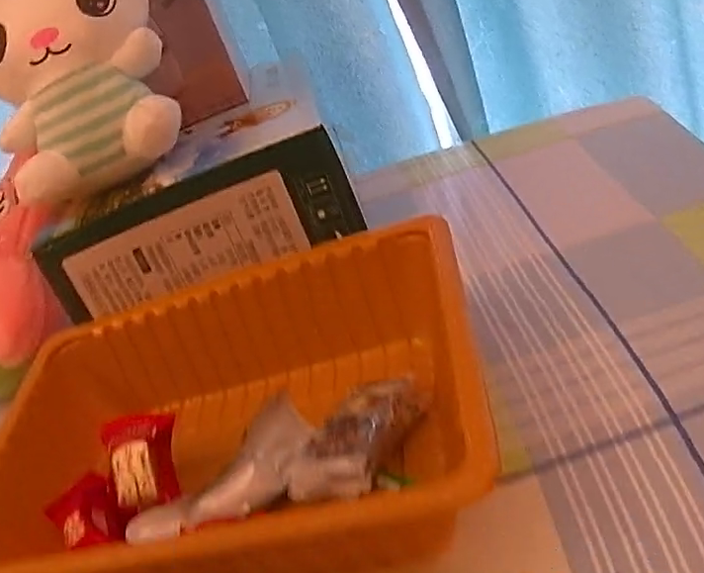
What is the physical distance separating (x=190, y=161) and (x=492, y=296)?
0.204 m

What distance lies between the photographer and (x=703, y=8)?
2.058 feet

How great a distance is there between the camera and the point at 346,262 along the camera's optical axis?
42.1cm

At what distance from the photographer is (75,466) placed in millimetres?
416

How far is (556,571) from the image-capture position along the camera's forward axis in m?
0.278

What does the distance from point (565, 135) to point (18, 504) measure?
0.508 meters

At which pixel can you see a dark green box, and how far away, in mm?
(208,236), 449 mm

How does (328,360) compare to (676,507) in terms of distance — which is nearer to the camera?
(676,507)

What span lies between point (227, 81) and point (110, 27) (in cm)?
12.0

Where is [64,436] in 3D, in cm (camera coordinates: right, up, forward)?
(-17.4, -8.7, 41.9)

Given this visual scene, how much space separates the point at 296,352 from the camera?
442mm

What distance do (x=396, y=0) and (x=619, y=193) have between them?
0.277m

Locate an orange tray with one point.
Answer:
(247, 567)

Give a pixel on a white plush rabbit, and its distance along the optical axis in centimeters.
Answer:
(69,77), 42.6 centimeters

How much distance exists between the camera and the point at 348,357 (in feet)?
1.444

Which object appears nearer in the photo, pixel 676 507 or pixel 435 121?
pixel 676 507

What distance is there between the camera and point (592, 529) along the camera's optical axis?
28.9 centimetres

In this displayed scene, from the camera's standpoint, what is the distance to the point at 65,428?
423 millimetres

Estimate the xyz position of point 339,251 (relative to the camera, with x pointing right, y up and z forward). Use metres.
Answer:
(-0.007, 0.020, 0.422)

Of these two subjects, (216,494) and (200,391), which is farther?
(200,391)
